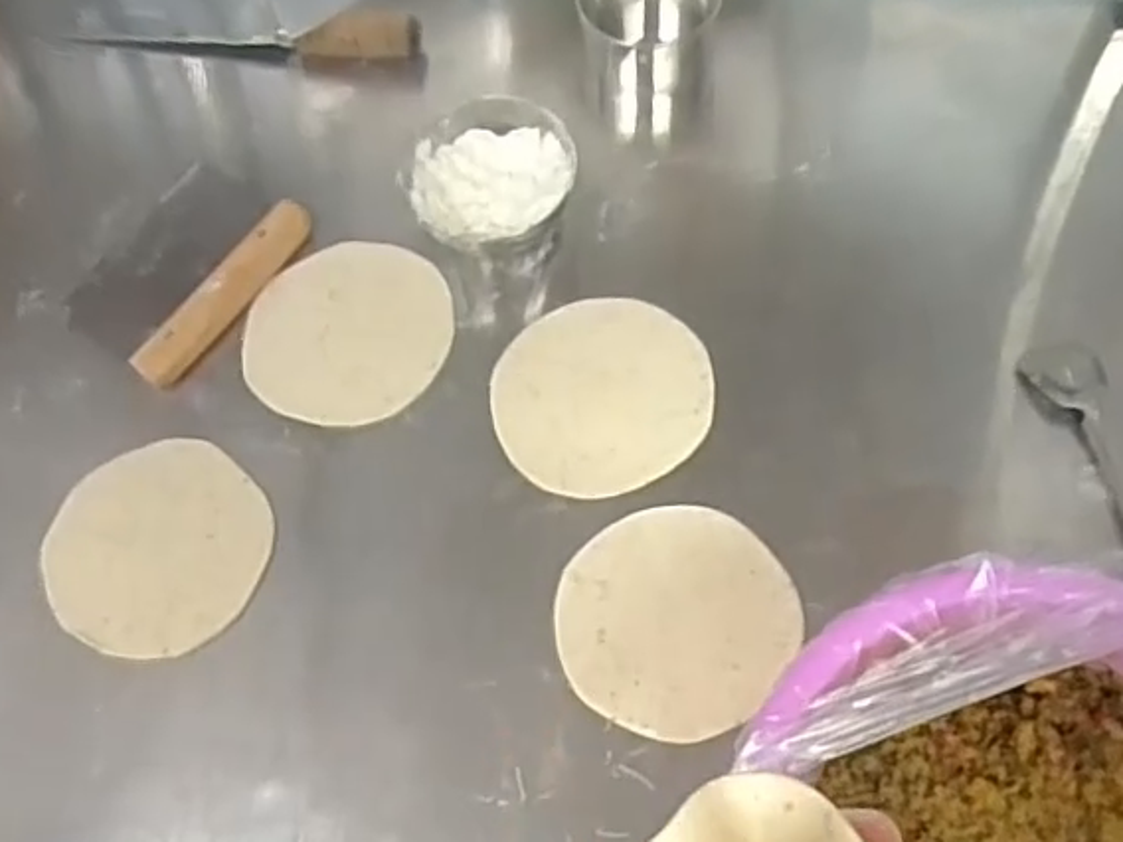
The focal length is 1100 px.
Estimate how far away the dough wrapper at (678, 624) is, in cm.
61.1
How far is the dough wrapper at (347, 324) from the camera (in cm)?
70.0
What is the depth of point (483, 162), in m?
0.689
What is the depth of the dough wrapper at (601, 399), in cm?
67.6
